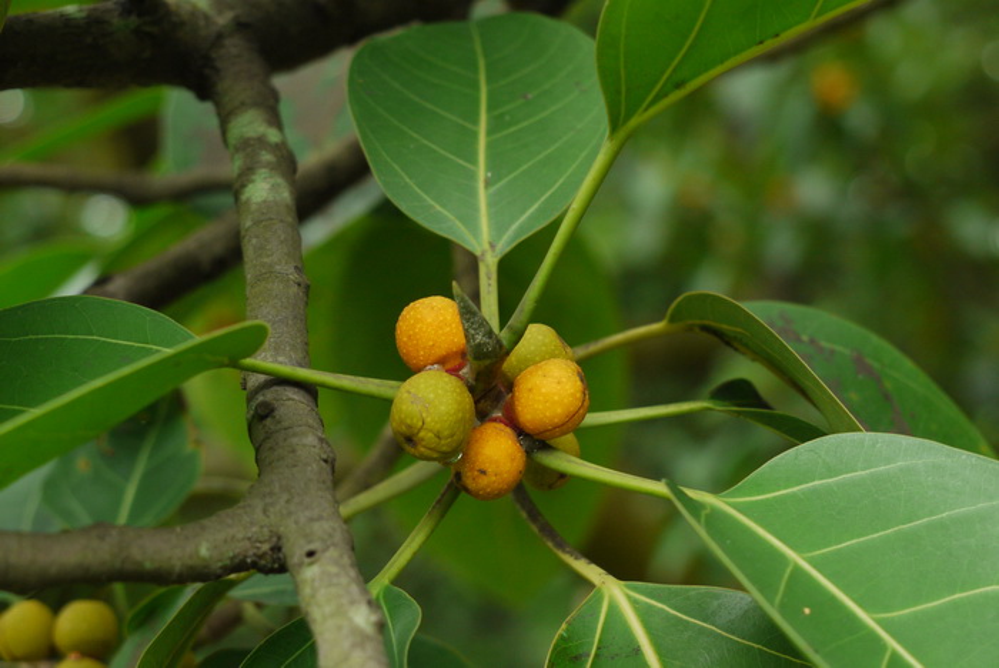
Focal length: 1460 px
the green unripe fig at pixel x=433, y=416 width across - 1.4 centimeters
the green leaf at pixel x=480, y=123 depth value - 30.7 centimeters
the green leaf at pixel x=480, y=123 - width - 4.8 centimeters
